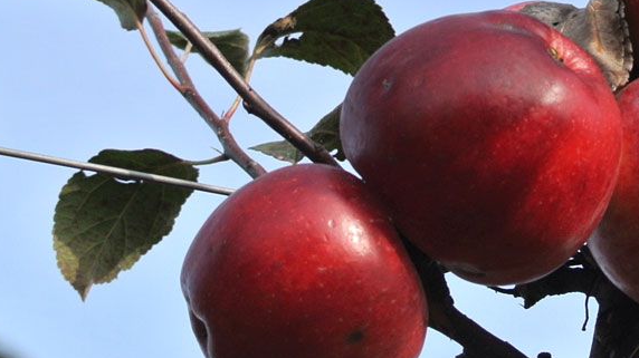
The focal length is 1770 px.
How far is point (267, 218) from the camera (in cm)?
49.6
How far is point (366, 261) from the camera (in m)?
0.496
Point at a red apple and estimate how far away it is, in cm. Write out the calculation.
Location: (486, 142)
Opposite edges: (377, 54), (591, 230)
Size in pixels = √((591 - 377)² + (230 - 54)²) = 277 px
True size ≈ 7.9 cm
Depth = focal length · true size / size in pixels = 1770 · 7.9 / 277 = 50.5 cm
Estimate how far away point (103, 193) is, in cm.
61.9
